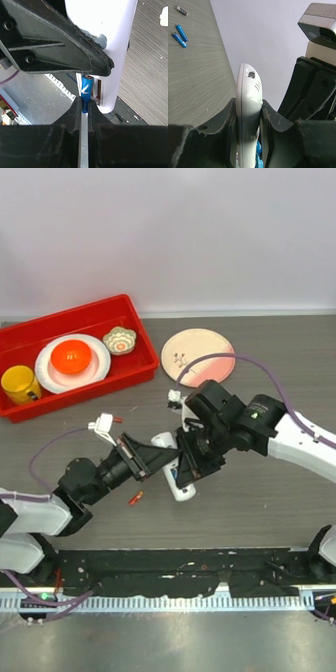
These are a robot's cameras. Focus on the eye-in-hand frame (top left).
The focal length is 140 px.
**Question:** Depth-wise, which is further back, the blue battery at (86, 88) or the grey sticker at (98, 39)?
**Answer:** blue battery

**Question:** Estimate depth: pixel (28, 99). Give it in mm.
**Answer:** 553

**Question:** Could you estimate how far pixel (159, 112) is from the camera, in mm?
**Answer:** 284

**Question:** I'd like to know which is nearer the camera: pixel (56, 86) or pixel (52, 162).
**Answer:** pixel (52, 162)

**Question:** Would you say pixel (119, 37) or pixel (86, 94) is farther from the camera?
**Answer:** pixel (86, 94)

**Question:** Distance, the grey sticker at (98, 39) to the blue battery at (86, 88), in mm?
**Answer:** 53

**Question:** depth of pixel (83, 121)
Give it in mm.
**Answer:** 434

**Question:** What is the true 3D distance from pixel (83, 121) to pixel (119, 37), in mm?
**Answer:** 382

